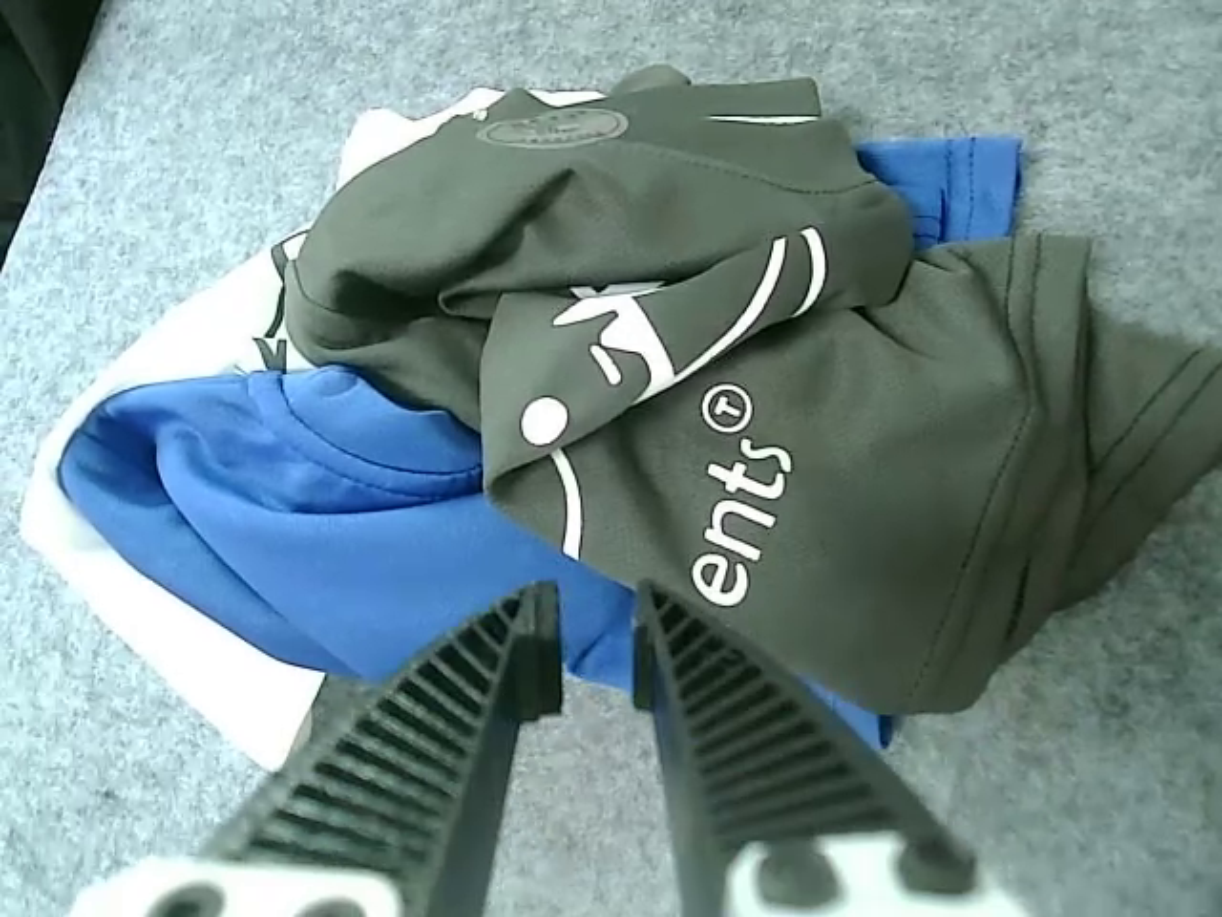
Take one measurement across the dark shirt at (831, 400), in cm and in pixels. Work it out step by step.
Actual size ≈ 20.9 cm
Edge pixels: (401, 152), (1119, 566)
Size in the image = √((1119 − 401)² + (566 − 152)²) = 829 px
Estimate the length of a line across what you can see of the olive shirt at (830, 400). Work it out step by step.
Actual size ≈ 21.0 cm
Edge pixels: (400, 153), (1122, 567)
Size in the image = √((1122 − 400)² + (567 − 153)²) = 832 px
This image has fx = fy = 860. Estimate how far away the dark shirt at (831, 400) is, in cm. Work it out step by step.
Depth = focal length × actual size ÷ size in the image = 860 × 20.9 ÷ 829 = 21.7 cm
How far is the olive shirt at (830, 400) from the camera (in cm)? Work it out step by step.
Depth = focal length × actual size ÷ size in the image = 860 × 21.0 ÷ 832 = 21.7 cm
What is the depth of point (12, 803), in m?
0.320
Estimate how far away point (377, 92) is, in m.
0.349
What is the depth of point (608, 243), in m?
0.198
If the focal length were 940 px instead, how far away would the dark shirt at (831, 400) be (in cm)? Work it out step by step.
Depth = focal length × actual size ÷ size in the image = 940 × 20.9 ÷ 829 = 23.7 cm
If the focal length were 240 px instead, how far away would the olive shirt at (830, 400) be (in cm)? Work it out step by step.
Depth = focal length × actual size ÷ size in the image = 240 × 21.0 ÷ 832 = 6.1 cm
